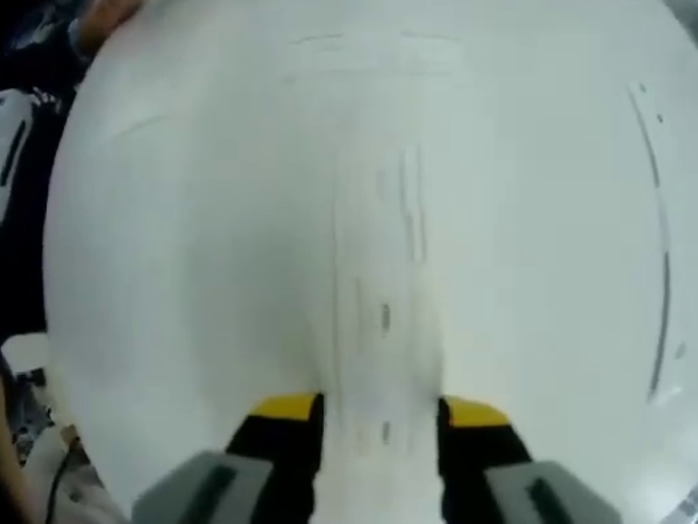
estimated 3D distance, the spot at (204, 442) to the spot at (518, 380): 18 centimetres.
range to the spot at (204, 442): 13 centimetres.
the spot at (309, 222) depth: 12 centimetres.
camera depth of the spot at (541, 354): 11 centimetres.
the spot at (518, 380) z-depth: 11 centimetres.
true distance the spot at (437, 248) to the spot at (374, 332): 4 centimetres.
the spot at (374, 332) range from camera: 11 centimetres.
